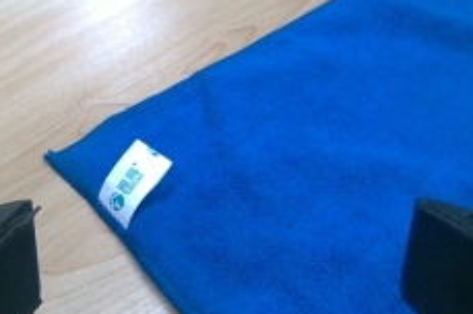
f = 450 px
Question: Do you know how wide the small white tag is (cm)? Format: JSON
Answer: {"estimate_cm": 1.8}

Question: Please estimate how far the small white tag seen at (137,174) lies from the blue cloth seen at (407,98). (in cm) Format: JSON
Answer: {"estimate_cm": 16.1}

Question: How long is the small white tag in actual size (cm)? Format: JSON
Answer: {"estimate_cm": 3.3}

